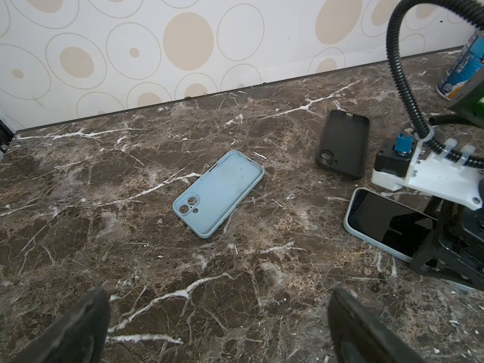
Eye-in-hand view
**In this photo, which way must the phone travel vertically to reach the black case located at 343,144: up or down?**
up

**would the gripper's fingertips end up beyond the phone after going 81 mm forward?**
no

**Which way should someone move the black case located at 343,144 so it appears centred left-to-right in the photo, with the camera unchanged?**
left

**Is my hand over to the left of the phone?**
yes

